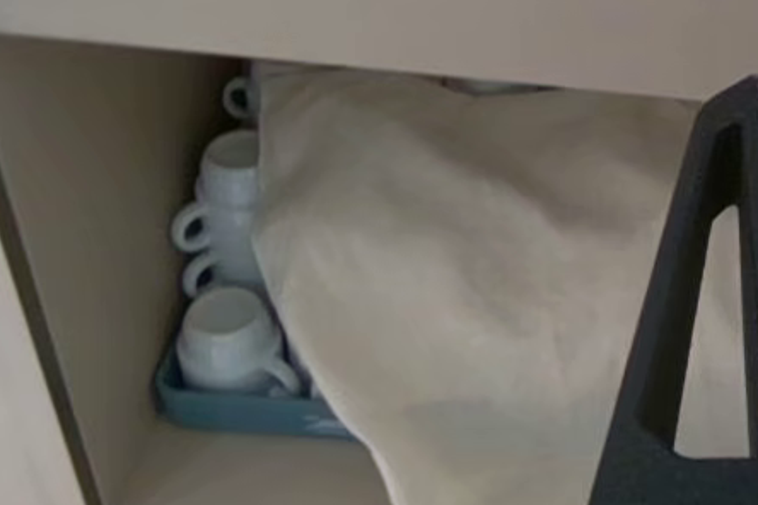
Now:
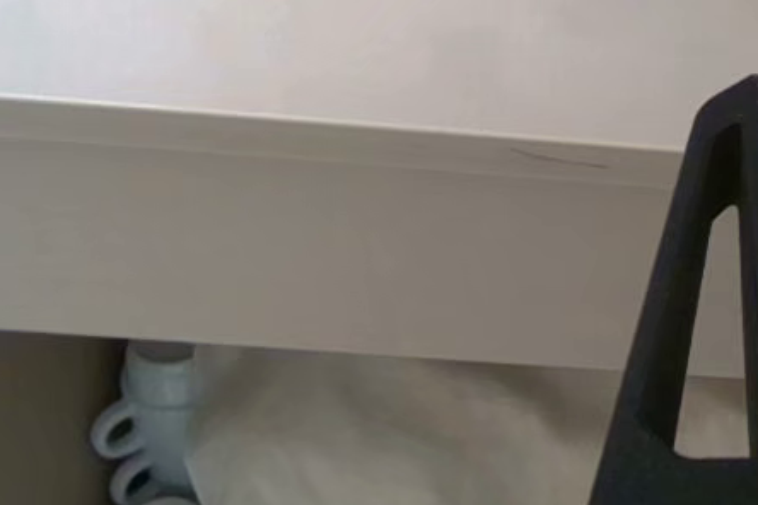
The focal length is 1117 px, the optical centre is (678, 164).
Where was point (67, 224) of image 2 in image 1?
out of view
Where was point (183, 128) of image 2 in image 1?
out of view
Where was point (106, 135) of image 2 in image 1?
out of view
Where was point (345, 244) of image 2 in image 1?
out of view
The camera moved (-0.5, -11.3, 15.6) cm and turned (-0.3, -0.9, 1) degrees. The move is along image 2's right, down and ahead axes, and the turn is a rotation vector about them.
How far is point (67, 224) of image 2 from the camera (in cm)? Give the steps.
Same point in image 1: out of view, so can't triangulate
Depth ≈ 35.4 cm
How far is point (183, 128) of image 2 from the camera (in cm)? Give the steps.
Same point in image 1: out of view, so can't triangulate
Depth ≈ 32.7 cm
